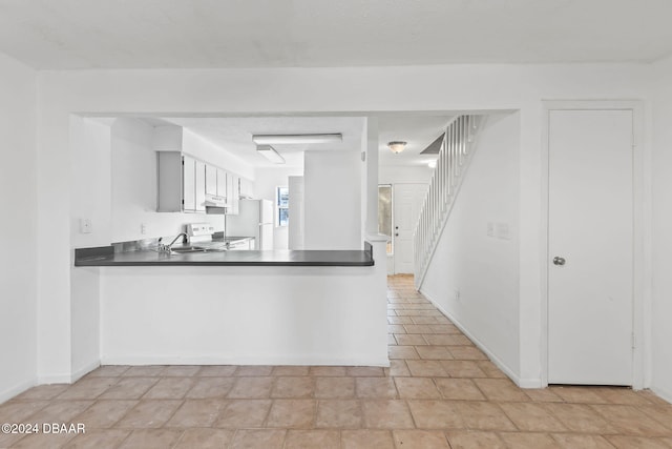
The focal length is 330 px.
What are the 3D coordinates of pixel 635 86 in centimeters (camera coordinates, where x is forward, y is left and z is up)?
(249, -229, 105)

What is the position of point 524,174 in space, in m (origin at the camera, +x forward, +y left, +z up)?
(2.56, -1.49, 0.40)

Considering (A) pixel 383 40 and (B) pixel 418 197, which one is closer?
(A) pixel 383 40

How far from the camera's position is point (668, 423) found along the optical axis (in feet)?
6.93

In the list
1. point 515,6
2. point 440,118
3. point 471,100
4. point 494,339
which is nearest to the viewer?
point 515,6

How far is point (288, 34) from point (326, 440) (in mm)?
2518

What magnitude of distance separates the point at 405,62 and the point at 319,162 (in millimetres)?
3052

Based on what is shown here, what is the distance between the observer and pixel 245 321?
297 centimetres

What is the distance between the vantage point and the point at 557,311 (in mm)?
2559

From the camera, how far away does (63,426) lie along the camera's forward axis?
209cm

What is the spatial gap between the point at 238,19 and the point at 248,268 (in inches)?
76.0

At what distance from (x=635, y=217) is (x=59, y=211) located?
4.51 meters

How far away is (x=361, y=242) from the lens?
5.15 meters

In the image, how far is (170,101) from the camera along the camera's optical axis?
2607 millimetres

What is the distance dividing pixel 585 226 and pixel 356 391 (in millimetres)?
2183

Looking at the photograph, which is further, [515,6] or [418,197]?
[418,197]

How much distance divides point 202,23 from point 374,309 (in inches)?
98.8

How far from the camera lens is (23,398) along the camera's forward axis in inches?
95.1

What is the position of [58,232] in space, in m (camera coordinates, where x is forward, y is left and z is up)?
(2.61, 2.23, -0.07)

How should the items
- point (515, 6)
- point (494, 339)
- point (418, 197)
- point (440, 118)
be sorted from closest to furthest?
point (515, 6)
point (494, 339)
point (440, 118)
point (418, 197)

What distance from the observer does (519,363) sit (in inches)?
102

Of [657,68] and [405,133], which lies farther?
[405,133]

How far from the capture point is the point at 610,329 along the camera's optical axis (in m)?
2.52
